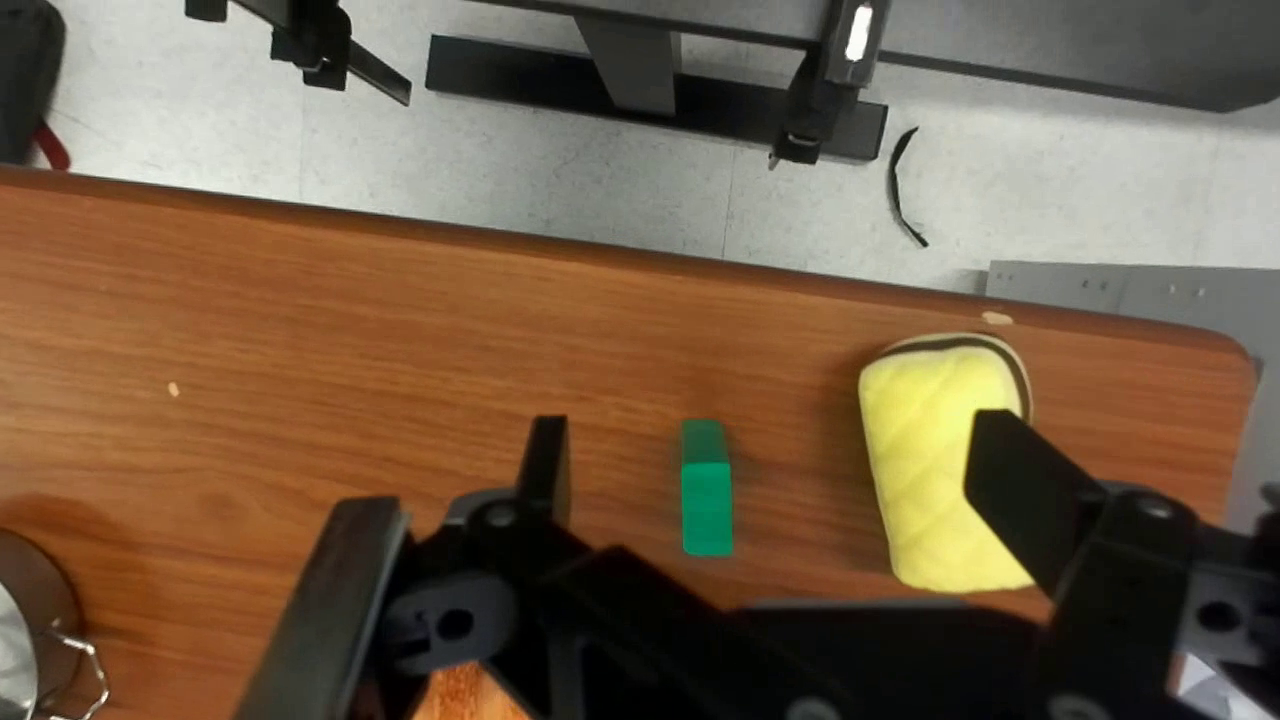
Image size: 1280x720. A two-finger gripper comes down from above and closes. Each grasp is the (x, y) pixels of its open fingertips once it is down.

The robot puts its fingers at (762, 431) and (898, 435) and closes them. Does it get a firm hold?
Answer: No

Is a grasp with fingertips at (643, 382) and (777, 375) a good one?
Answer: No

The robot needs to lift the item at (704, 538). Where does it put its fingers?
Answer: [[652, 482], [762, 477]]

